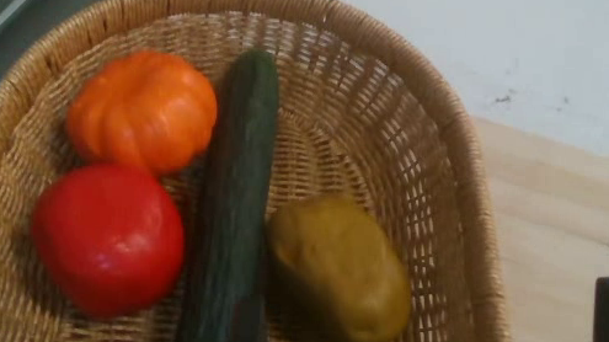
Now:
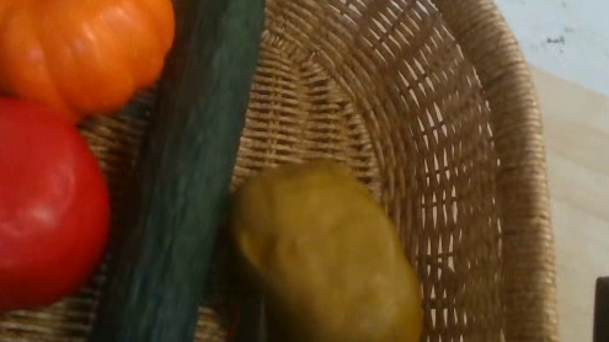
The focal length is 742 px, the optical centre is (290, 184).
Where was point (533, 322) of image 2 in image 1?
[485, 284]
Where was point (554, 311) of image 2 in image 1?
[498, 276]
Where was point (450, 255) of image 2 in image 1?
[430, 255]
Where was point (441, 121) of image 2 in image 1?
[415, 161]
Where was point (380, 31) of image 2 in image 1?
[365, 101]
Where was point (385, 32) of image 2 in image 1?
[368, 102]
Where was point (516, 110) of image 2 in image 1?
[462, 144]
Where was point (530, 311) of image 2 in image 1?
[484, 279]
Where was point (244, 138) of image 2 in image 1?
[271, 186]
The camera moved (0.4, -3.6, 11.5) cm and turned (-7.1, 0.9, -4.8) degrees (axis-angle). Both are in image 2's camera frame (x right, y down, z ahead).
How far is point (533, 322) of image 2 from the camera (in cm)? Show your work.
In image 1: (485, 284)
Lens distortion: small
With the camera's turn undone = (485, 284) rotated by (7.1, -0.9, 4.8) degrees = (466, 207)
Parallax in y = 207 - 322 = -115 px
Pixels from centre = 207 - 184 = 23 px
Depth = (focal length * move down - pixels from centre * move ahead) / parallax = (742 * (-3.6) - 23 * 11.5) / (-115) = (-2671.2 - 264.5) / (-115) = -2935.7 / (-115) = 25.5 cm
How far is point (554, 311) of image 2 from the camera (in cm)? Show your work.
In image 1: (498, 276)
Lens distortion: small
With the camera's turn undone = (498, 276) rotated by (7.1, -0.9, 4.8) degrees = (479, 200)
Parallax in y = 200 - 311 = -111 px
Pixels from centre = 200 - 184 = 16 px
Depth = (focal length * move down - pixels from centre * move ahead) / parallax = (742 * (-3.6) - 16 * 11.5) / (-111) = (-2671.2 - 184) / (-111) = -2855.2 / (-111) = 25.7 cm
